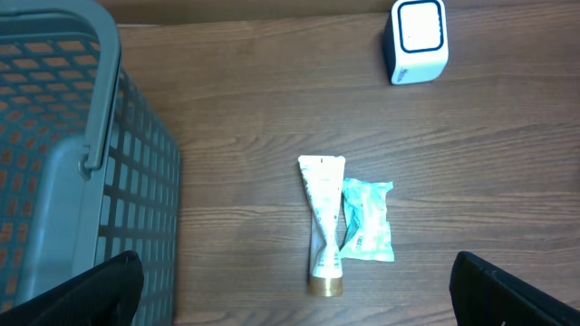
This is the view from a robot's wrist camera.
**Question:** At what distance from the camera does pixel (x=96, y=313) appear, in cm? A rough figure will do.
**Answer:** 8 centimeters

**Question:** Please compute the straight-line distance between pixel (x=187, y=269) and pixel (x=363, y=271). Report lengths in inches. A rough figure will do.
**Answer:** 11 inches

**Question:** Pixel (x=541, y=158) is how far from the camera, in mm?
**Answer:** 493 millimeters

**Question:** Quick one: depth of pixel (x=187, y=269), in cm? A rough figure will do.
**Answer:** 47 centimeters

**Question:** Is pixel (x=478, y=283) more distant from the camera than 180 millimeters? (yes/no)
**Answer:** no

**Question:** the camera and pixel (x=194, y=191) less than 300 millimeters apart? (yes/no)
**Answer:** no

